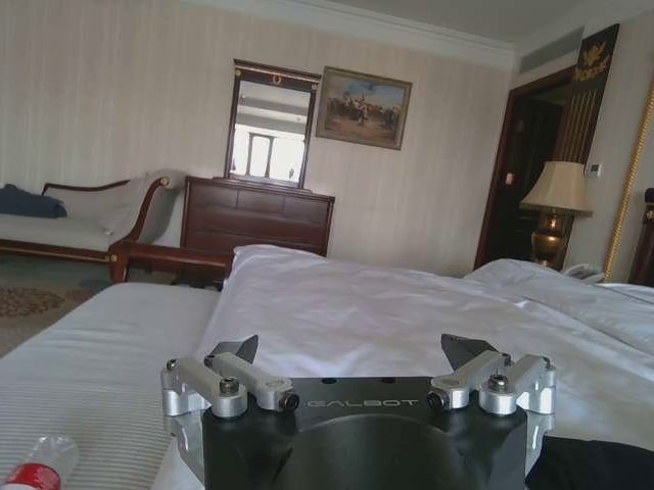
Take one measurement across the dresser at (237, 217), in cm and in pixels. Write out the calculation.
Real size ≈ 113.3 cm
Edges: (184, 211), (329, 230)
Size in pixels = √((329 − 184)² + (230 − 211)²) = 146 px
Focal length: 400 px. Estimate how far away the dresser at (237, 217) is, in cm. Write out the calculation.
Distance from the camera = focal length × real size / size in pixels = 400 × 113.3 / 146 = 310.4 cm
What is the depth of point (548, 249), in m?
2.64
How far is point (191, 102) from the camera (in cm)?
340.5
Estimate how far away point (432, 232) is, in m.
3.90
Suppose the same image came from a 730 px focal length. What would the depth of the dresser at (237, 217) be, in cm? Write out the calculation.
Distance from the camera = focal length × real size / size in pixels = 730 × 113.3 / 146 = 566.5 cm
